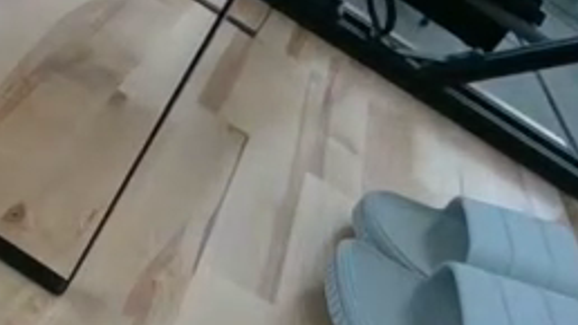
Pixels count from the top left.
Q1. Find which of pixel (173,131) and pixel (63,155) lies farther from the camera.
A1. Pixel (173,131) is the more distant one.

Q2. How far do you reckon pixel (63,155) is from pixel (45,191)?
A2. 3.5 cm or so.

Q3. Would you say pixel (193,135) or pixel (45,191) is farther from the camera?
A3. Probably pixel (193,135).

Q4. the depth at pixel (92,36)?
A4. 50.1 cm, roughly.

